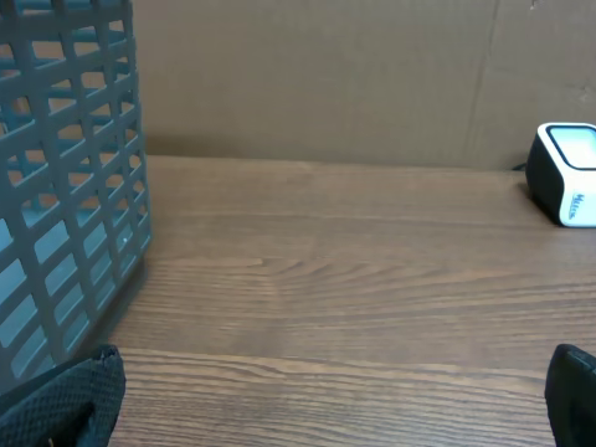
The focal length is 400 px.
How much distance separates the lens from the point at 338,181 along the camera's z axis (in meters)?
0.56

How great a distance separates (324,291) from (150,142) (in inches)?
16.58

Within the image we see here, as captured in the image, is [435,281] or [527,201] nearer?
[435,281]

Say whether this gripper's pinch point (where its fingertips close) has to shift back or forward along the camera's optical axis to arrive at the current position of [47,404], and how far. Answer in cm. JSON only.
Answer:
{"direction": "back", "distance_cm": 2.0}

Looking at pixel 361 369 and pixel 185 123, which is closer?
pixel 361 369

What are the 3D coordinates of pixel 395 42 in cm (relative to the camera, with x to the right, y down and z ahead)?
(12.9, -23.9, 52.4)

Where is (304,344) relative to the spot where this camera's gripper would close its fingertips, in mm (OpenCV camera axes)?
(0, 60, 218)

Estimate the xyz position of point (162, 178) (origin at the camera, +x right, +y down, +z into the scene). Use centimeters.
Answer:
(-18.6, -6.2, 57.1)

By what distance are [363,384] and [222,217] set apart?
0.27 meters

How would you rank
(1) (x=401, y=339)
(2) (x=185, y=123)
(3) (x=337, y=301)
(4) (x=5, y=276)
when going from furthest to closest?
1. (2) (x=185, y=123)
2. (3) (x=337, y=301)
3. (1) (x=401, y=339)
4. (4) (x=5, y=276)

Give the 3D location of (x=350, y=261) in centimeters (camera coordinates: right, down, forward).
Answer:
(5.3, 3.8, 40.3)

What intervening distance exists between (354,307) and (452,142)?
1.154ft

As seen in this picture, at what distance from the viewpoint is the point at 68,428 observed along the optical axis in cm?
8.4

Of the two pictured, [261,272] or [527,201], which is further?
[527,201]

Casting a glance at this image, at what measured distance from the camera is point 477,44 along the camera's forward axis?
1.674 ft

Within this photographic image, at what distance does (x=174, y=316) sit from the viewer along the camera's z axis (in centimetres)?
34.4

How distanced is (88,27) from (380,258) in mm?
304

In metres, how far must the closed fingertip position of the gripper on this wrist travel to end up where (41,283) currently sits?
0.19

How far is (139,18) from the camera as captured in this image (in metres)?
0.55

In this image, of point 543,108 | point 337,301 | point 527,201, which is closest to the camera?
point 337,301

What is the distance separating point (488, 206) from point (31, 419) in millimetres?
514

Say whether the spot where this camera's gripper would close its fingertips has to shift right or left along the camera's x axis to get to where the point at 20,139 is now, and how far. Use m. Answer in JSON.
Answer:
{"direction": "left", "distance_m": 0.135}

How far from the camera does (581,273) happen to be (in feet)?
1.24

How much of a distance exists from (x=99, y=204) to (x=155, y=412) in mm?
141

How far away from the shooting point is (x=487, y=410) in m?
0.26

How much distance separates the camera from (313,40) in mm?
537

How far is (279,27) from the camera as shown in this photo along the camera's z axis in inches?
21.04
